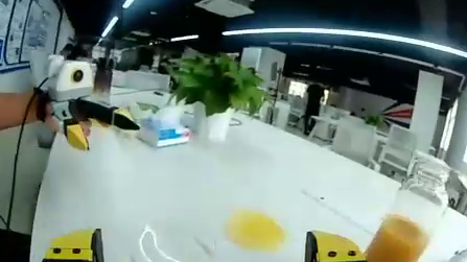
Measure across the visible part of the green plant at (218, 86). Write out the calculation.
Actual size ~ 19.6 cm
Opposite edges: (218, 54), (218, 112)
Apparent size = 112 - 54 = 58 px
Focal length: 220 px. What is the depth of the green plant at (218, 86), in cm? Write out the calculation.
Distance from the camera = focal length * actual size / apparent size = 220 * 19.6 / 58 = 74.3 cm
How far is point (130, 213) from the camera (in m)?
0.318
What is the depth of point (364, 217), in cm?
39.9
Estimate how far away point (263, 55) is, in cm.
513.6
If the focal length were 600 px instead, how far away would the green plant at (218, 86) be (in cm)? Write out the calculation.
Distance from the camera = focal length * actual size / apparent size = 600 * 19.6 / 58 = 202.8 cm
